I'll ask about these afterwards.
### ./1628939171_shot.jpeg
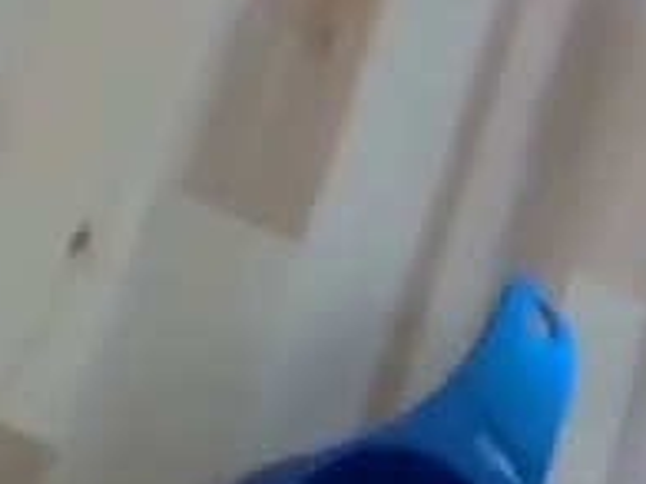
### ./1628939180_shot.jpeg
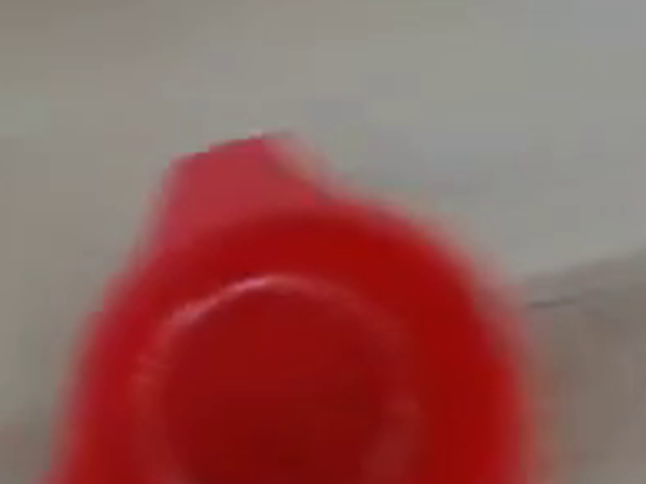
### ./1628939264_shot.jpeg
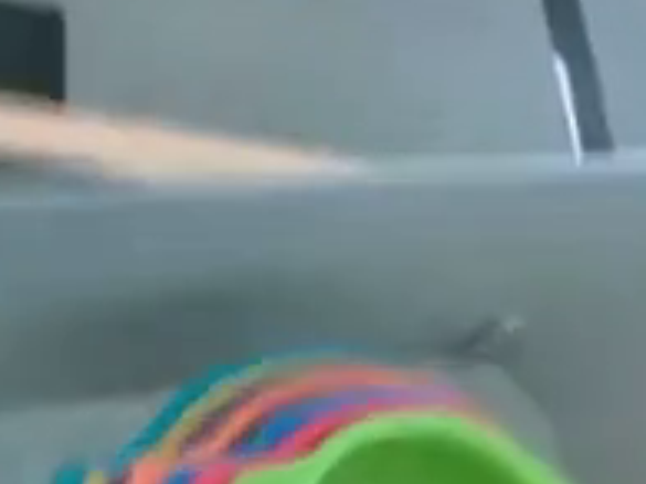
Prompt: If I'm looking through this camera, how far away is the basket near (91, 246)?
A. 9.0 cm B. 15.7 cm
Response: B. 15.7 cm

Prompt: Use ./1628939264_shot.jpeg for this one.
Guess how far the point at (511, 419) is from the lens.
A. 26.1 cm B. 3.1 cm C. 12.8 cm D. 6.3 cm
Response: A. 26.1 cm

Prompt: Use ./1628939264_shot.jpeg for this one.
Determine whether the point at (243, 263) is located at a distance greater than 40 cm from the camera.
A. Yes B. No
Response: B. No

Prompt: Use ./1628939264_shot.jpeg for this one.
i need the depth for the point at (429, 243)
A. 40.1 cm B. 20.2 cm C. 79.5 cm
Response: B. 20.2 cm

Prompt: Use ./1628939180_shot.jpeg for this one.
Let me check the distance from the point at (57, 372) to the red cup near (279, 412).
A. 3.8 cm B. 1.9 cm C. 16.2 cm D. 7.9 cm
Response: A. 3.8 cm

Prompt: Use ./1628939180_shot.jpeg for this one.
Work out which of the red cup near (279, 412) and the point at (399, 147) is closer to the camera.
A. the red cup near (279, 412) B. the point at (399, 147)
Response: A. the red cup near (279, 412)

